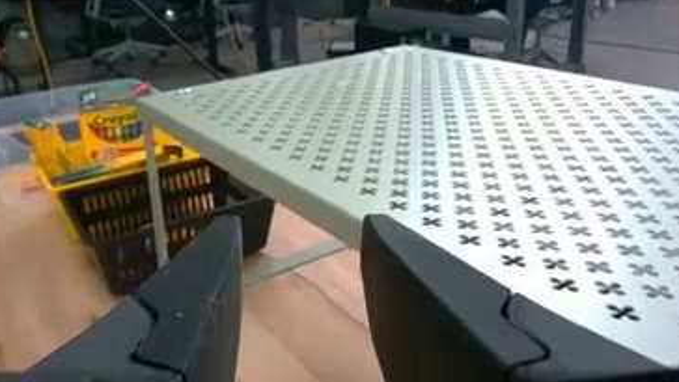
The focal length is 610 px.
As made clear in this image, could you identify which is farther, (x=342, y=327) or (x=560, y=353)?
(x=342, y=327)

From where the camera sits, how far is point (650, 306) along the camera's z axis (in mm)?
162

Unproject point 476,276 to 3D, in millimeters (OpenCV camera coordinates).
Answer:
(18, 11, 85)

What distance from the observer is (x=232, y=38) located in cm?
504.1

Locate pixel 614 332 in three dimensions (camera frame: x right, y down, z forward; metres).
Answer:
(0.063, 0.033, 0.153)

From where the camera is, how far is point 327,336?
397 millimetres

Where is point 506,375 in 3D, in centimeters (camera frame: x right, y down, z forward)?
(1.6, 1.8, 6.4)

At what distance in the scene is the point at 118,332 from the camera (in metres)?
0.06

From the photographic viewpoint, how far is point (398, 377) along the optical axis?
0.306 ft

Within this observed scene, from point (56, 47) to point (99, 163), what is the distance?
14.072ft

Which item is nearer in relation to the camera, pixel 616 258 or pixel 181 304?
pixel 181 304

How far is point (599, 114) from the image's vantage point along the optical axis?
312mm

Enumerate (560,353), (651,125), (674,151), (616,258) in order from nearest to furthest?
(560,353) < (616,258) < (674,151) < (651,125)

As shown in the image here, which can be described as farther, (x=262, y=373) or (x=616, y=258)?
(x=262, y=373)

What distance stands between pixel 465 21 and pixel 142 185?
10.159ft

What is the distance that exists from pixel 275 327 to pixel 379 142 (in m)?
0.18

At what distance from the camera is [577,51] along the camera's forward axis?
346.5 centimetres

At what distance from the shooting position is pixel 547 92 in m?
0.36

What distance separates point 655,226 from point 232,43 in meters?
5.12

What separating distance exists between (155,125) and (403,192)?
0.18 meters

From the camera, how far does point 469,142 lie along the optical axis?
0.28m

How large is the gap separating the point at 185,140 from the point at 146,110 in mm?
58

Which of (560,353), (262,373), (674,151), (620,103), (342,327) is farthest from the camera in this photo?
(342,327)
